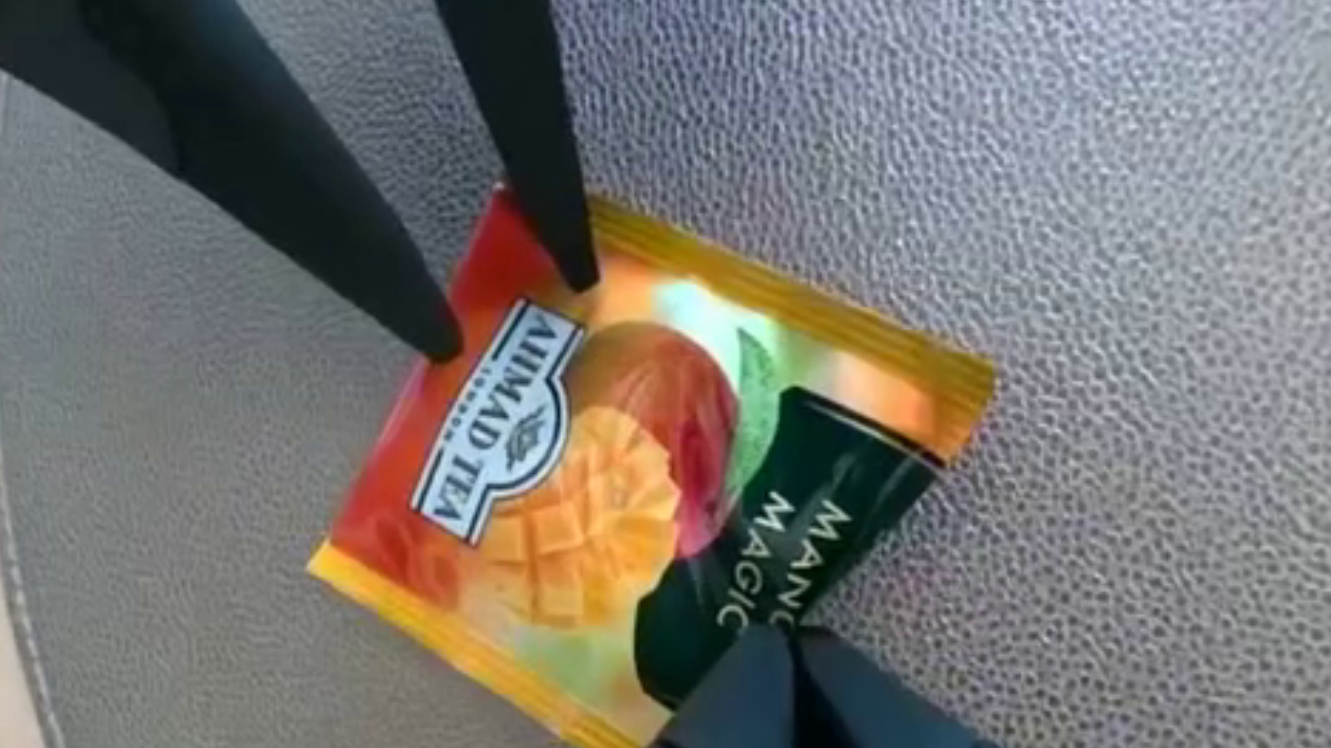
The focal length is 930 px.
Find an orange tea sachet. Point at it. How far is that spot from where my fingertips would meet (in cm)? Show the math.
Where the fingertips would meet: at (803, 661), depth ~ 10.9 cm
Orange tea sachet: at (669, 445), depth ~ 11.7 cm
Ahead = object depth - fingertip depth = 11.7 - 10.9 = 0.8 cm
Right of the fingertips ~ -1.6 cm
Down from the fingertips ~ -2.6 cm
Total distance = sqrt(ahead**2 + right**2 + down**2) = sqrt(0.8**2 + (-1.6)**2 + (-2.6)**2) = 3.2 cm
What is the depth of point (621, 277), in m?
0.12
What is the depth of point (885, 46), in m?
0.12
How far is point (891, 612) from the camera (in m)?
0.11
